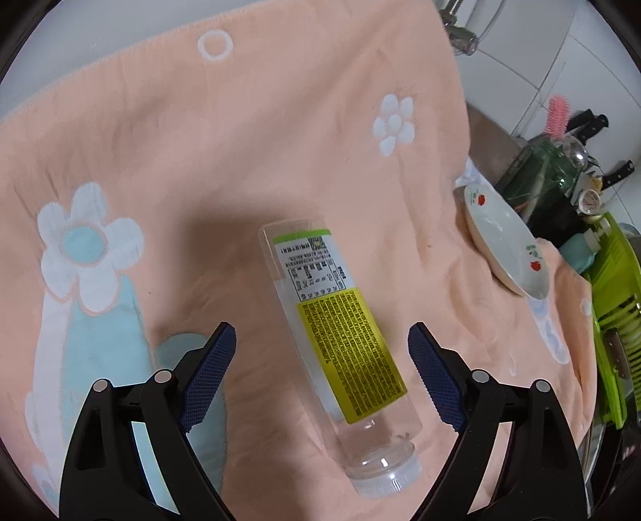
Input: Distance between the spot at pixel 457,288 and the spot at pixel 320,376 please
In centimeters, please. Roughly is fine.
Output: Looks like 16 centimeters.
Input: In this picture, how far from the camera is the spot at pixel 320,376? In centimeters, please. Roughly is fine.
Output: The spot at pixel 320,376 sits about 10 centimeters away.
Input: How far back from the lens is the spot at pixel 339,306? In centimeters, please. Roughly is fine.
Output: It's about 11 centimeters away.
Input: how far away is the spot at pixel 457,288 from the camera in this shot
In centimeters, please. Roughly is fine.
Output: Roughly 19 centimeters from the viewpoint.
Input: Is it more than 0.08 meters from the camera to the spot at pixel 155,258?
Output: yes
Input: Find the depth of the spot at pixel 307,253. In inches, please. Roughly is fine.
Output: That's 5 inches.
